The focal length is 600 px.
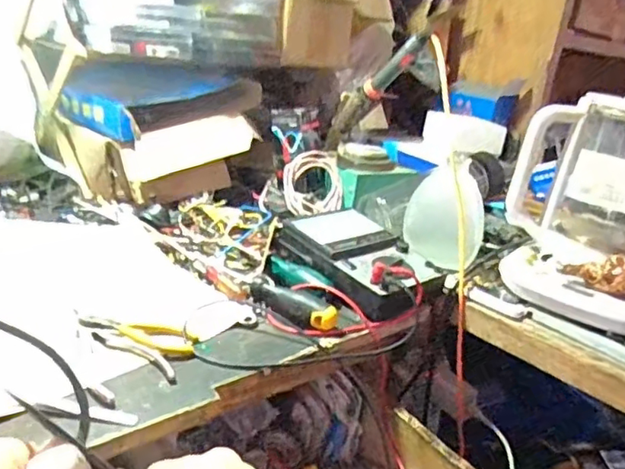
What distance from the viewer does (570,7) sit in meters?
1.06

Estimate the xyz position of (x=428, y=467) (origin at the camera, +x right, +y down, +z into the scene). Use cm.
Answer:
(11.1, 22.2, 56.7)

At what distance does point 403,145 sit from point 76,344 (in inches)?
25.92

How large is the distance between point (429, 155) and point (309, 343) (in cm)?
52.1

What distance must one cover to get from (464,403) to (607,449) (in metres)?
0.33

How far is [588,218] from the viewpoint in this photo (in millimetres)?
756

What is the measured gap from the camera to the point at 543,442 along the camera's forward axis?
917 millimetres

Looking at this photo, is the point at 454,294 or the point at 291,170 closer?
the point at 454,294

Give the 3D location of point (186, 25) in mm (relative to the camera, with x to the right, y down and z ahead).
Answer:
(-153, -256, 735)

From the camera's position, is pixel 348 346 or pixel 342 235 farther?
pixel 342 235

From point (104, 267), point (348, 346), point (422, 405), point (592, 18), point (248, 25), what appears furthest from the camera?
point (592, 18)

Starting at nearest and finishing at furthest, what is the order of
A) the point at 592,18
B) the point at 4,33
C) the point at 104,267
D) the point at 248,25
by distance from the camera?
the point at 104,267 → the point at 248,25 → the point at 4,33 → the point at 592,18

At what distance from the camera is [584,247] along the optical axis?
64.4 cm

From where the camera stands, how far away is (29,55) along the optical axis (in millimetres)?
876

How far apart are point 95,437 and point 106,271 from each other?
0.24 m

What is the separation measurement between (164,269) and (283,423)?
0.695 ft

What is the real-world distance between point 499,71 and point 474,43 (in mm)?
76

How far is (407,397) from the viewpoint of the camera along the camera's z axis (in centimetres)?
71.5

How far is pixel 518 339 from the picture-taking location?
23.89 inches

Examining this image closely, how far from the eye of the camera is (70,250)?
2.099ft

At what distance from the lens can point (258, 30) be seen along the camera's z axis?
78.9cm

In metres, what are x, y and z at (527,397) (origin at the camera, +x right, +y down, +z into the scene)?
(0.339, 0.257, 0.940)

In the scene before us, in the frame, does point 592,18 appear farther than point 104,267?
Yes
